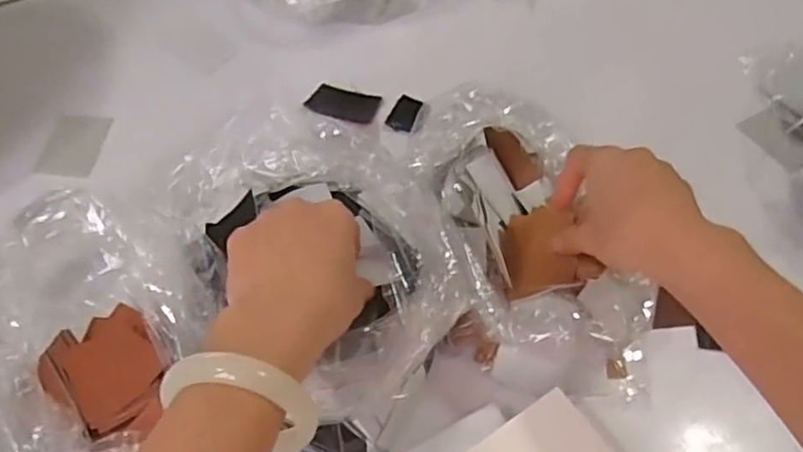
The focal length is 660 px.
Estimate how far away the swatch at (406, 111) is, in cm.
60.1
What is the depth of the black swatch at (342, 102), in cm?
60.1
